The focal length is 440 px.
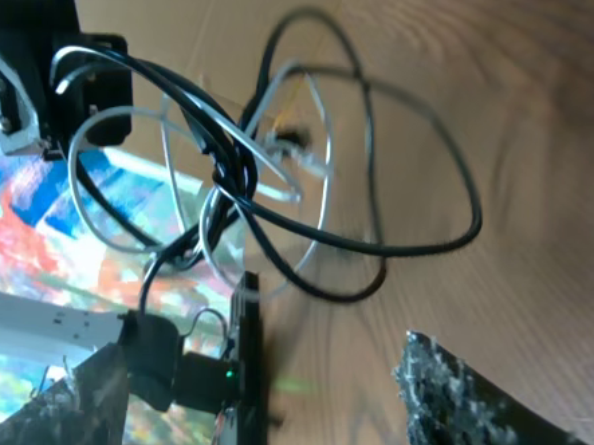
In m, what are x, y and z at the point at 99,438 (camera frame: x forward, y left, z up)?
(0.078, 0.037, -0.041)

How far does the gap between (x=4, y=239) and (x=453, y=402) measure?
4.015 feet

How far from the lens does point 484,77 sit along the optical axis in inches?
12.57

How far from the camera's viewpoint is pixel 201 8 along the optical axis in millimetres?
800

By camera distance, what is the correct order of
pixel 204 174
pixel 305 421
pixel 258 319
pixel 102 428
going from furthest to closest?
pixel 204 174 > pixel 258 319 > pixel 305 421 > pixel 102 428

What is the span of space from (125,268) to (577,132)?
1.073 meters

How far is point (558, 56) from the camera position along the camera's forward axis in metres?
0.262

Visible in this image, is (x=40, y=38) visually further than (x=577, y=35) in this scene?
No

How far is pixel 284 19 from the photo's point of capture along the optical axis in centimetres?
82.8

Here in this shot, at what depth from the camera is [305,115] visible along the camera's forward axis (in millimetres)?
755

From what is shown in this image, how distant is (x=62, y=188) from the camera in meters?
0.975

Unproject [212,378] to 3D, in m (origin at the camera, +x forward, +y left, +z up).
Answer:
(0.491, 0.097, -0.179)

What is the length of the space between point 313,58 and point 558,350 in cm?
76.9

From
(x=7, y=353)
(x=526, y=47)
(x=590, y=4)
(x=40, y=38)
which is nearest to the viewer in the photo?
(x=40, y=38)

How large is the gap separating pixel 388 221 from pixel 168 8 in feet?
2.164

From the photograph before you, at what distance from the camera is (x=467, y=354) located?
24.5 cm

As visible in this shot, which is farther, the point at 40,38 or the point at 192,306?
the point at 192,306

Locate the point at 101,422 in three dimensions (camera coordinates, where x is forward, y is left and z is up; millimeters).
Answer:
(77, 36, -37)

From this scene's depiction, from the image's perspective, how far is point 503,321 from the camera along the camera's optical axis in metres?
0.232

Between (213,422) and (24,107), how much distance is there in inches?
16.51

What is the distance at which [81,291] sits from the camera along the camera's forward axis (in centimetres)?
113.4

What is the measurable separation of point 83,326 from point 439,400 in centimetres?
45.2

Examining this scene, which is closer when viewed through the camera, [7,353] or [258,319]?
[7,353]
